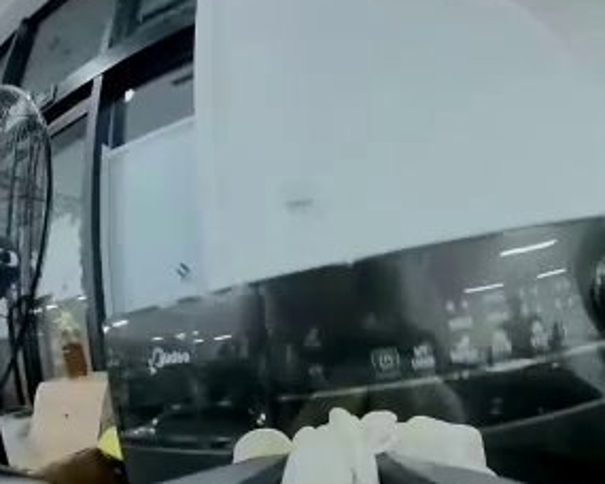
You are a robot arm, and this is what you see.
Input: Need the closer of the spot at pixel [198, 66] and the spot at pixel [85, 139] to the camera.
Output: the spot at pixel [198, 66]
Input: is the spot at pixel [465, 79] nearer to camera compared to the spot at pixel [296, 378]
Output: no
Input: distance the spot at pixel [198, 66] and the spot at pixel [296, 378]
Measure in cm. Round it.
Output: 152 cm
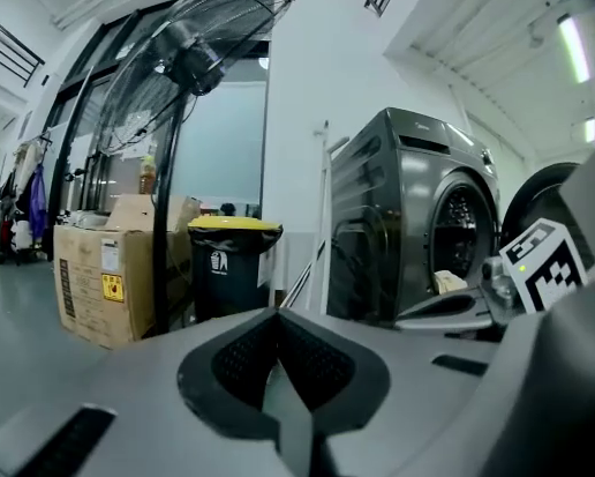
Input: Need the closer of the spot at pixel [162, 179] and the spot at pixel [368, 270] to the camera.
Output: the spot at pixel [162, 179]
Input: is the spot at pixel [290, 173] nearer to camera compared to the spot at pixel [325, 225]
Output: no
Input: distance the spot at pixel [200, 104] and the spot at pixel [162, 179]
Measure in cm. Round it.
Output: 156 cm
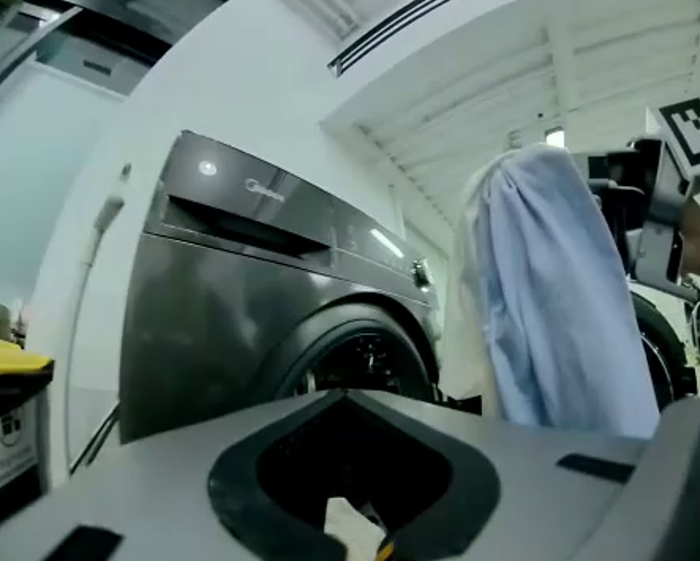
Input: Need the closer of the spot at pixel [305, 192] and the spot at pixel [248, 78] to the camera.
Output: the spot at pixel [305, 192]
Input: is the spot at pixel [457, 147] nearer to camera compared to the spot at pixel [229, 79]
Output: no
Input: distance the spot at pixel [229, 79] and the spot at pixel [482, 90]
Measure in cm. Round it.
Output: 212 cm
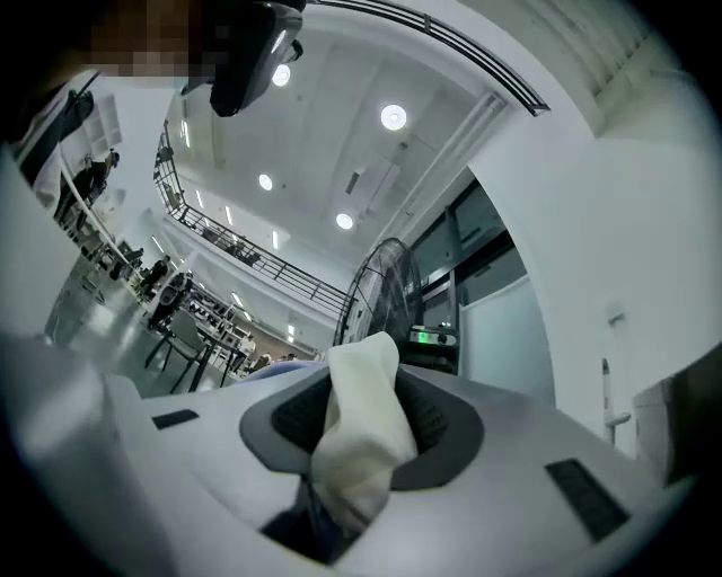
Input: Need the closer of the spot at pixel [377, 187] and the spot at pixel [318, 284] to the camera.
Output: the spot at pixel [377, 187]
Input: is the spot at pixel [281, 202] nearer to camera compared to the spot at pixel [316, 245]
Output: yes
Input: distance the spot at pixel [316, 245] and the spot at pixel [318, 284]
Measure in cm. Round it.
Output: 181 cm
